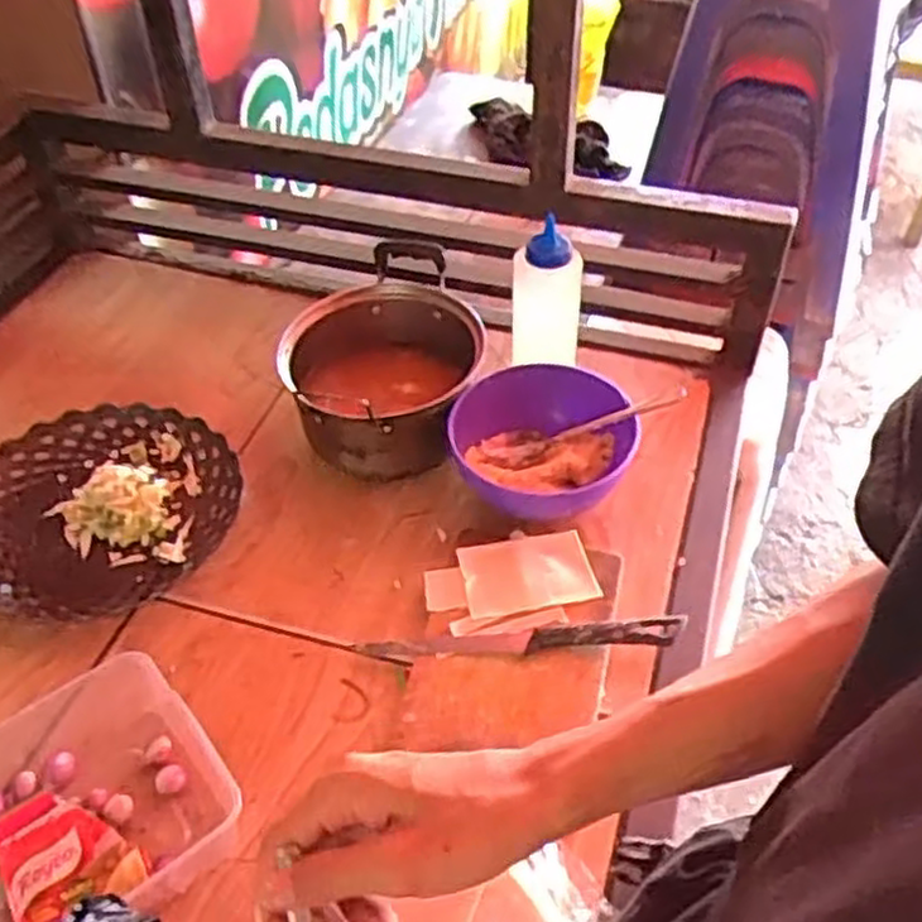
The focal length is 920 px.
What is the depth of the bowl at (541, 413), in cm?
76.4
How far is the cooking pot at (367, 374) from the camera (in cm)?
83.8
